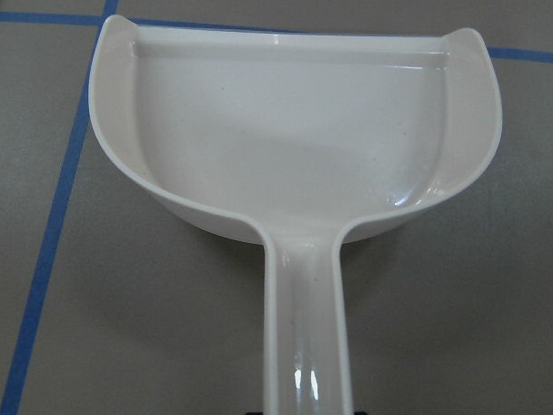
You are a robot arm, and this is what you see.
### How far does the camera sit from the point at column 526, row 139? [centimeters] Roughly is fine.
30 centimeters

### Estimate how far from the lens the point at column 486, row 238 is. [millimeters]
276 millimeters

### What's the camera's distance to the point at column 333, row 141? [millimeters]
264 millimeters

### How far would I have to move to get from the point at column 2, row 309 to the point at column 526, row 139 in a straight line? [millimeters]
362 millimeters

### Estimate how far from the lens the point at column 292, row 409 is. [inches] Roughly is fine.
6 inches

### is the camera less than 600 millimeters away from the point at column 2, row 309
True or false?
True

